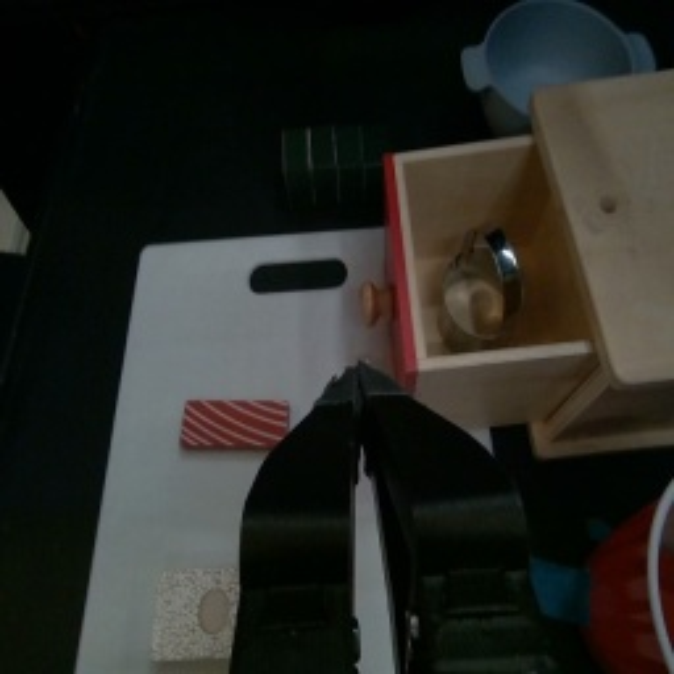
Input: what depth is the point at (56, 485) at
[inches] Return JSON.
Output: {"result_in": 12.6}
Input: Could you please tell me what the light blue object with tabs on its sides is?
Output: It is a bowl with two small handles.
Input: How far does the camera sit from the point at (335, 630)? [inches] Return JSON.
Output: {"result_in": 2.7}
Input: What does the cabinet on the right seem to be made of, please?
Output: Light-coloured wood
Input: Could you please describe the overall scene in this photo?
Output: A dark gripper reaches over a white board with a slot in it, lying on a dark surface, with a red piece with pale stripes and a speckled block on it. To the right is a pale cabinet with an open compartment holding a clear, shiny-rimmed object. A light blue bowl sits at the top, and something red is partly visible at the lower right.
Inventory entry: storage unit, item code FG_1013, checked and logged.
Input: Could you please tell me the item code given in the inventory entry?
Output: The item code is FG_1013.
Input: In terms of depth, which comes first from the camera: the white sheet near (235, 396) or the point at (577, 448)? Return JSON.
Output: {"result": "point at (577, 448)"}
